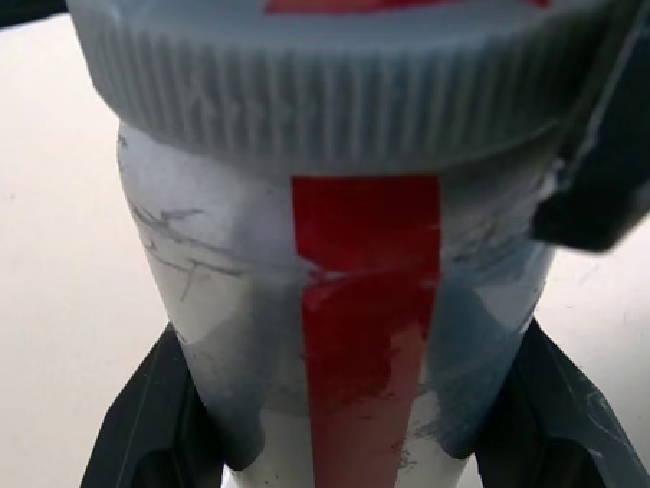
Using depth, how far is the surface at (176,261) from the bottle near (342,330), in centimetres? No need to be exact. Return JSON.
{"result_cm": 2}
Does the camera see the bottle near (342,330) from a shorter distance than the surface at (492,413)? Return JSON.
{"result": true}
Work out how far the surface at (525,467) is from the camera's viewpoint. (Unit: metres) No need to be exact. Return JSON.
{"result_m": 0.08}
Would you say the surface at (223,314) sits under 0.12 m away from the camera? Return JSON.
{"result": true}
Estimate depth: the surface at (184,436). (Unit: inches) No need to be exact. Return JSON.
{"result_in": 3}
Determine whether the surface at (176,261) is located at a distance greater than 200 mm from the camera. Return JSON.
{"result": false}
